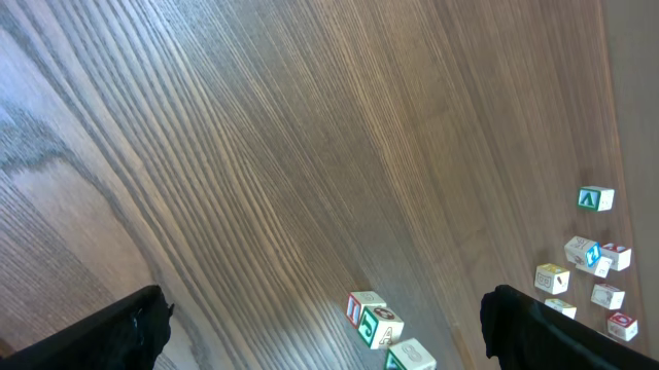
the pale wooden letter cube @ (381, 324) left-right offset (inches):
right 1.9
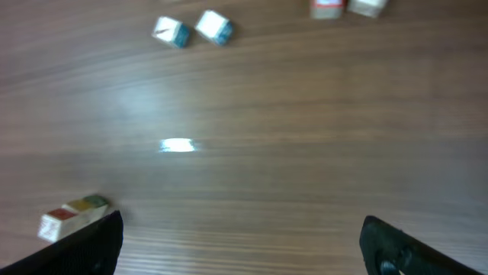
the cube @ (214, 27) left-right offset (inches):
left 1.5
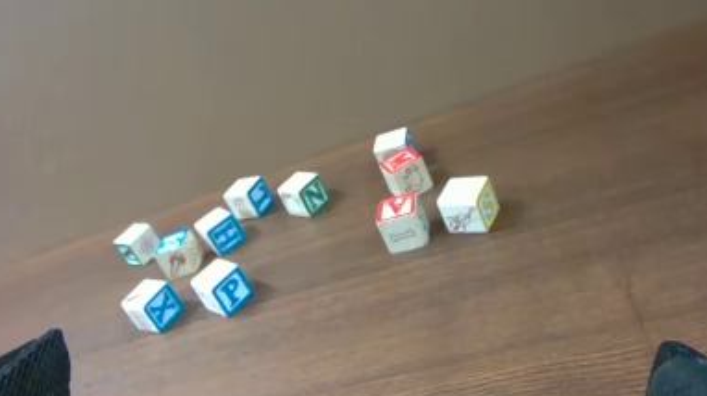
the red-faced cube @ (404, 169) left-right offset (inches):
right 1.3
